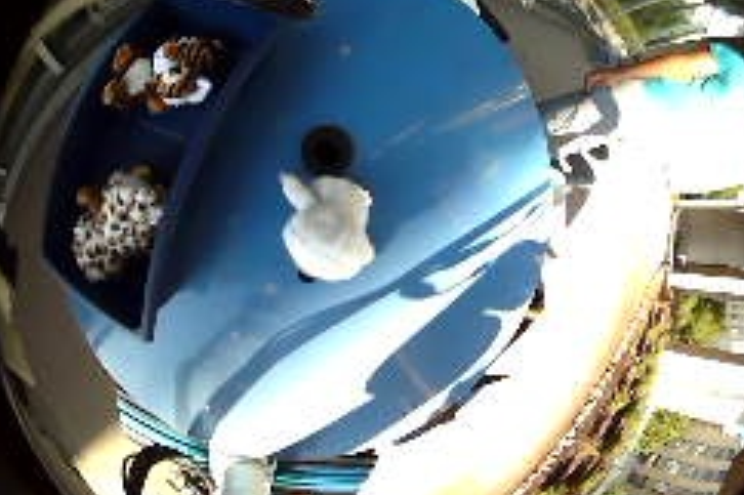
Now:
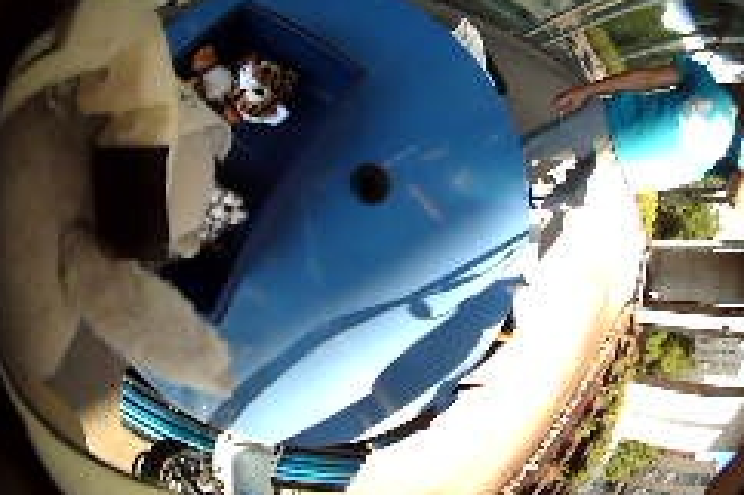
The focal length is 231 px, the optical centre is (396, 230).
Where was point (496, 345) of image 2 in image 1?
[524, 325]
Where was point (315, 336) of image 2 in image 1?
[283, 342]
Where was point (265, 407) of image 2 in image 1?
[246, 419]
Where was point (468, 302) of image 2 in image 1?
[481, 285]
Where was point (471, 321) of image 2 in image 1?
[487, 306]
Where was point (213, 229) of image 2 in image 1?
[137, 233]
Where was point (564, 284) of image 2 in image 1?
[593, 249]
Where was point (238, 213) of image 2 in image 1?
[154, 211]
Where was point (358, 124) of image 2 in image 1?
[307, 80]
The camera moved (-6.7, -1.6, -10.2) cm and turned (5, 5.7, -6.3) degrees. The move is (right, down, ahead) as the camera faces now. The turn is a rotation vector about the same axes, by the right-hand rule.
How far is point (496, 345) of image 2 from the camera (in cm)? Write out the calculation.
In image 1: (524, 325)
Lens distortion: too large to triangulate
Depth by eye ≈ 131.9 cm
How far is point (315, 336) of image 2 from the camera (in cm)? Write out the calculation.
In image 1: (283, 342)
Lens distortion: too large to triangulate
Depth by eye ≈ 35.8 cm
